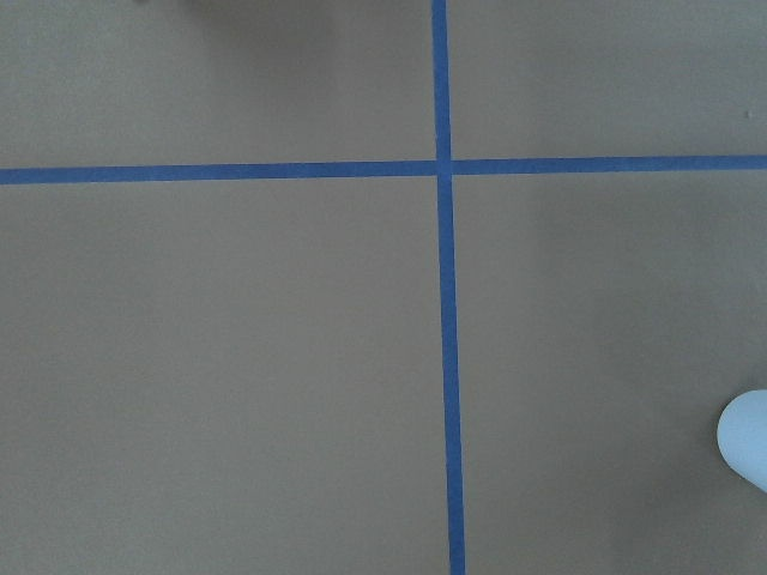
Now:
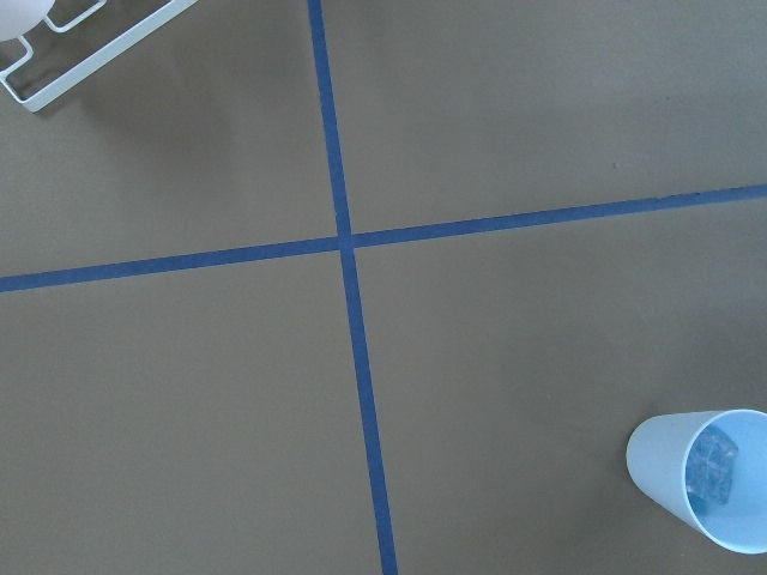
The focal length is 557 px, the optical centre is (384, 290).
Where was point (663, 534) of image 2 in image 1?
[744, 512]
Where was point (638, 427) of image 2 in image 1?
[734, 399]
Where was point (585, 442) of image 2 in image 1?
[674, 408]
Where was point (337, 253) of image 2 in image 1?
[433, 178]
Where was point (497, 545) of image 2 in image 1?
[569, 501]
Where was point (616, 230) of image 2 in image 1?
[739, 186]
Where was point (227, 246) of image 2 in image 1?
[319, 158]
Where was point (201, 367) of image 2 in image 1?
[282, 282]
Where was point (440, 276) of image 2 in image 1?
[541, 214]
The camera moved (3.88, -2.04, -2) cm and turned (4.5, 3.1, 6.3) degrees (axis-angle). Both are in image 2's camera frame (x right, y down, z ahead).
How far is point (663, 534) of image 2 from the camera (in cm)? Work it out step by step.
Same point in image 1: (744, 512)
Lens distortion: small
With the camera's turn undone = (744, 512) rotated by (-4.5, -3.1, -6.3) degrees = (737, 516)
Parallax in x = 737 − 663 = 74 px
Pixels from centre = 737 − 384 = 353 px
Depth = (focal length × move right − pixels from centre × move ahead) / parallax = (557 × 3.88 − 353 × (-2)) / 74 = (2161.16 − (-706)) / 74 = 2867.16 / 74 = 38.7 cm
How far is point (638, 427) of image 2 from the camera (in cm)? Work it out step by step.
Same point in image 1: (734, 399)
Lens distortion: small
With the camera's turn undone = (734, 399) rotated by (-4.5, -3.1, -6.3) degrees = (710, 404)
Parallax in x = 710 − 638 = 72 px
Pixels from centre = 710 − 384 = 326 px
Depth = (focal length × move right − pixels from centre × move ahead) / parallax = (557 × 3.88 − 326 × (-2)) / 72 = (2161.16 − (-652)) / 72 = 2813.16 / 72 = 39.1 cm
